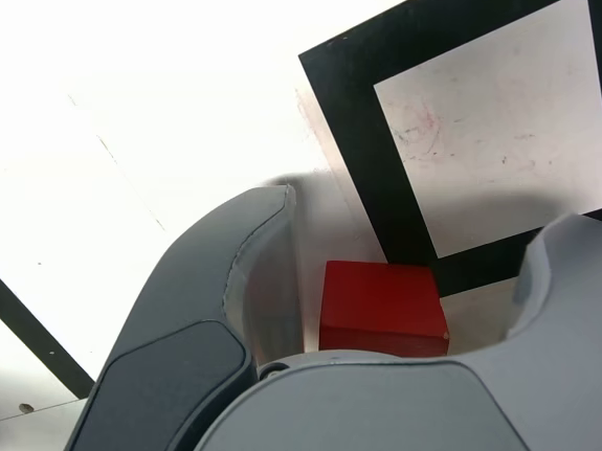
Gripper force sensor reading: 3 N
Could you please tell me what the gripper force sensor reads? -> 3 N.
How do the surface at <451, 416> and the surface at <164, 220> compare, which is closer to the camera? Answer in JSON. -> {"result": "surface at <451, 416>"}
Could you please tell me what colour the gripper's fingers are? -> The gripper's fingers are grey.
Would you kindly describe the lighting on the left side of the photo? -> Very bright and overexposed.
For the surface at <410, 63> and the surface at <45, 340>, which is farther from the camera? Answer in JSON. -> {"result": "surface at <45, 340>"}
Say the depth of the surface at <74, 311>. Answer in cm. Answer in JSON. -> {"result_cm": 19.3}
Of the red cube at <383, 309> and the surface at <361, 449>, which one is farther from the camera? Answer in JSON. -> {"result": "red cube at <383, 309>"}
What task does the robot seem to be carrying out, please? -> It seems to be picking up or placing a red block near a square outlined in black.
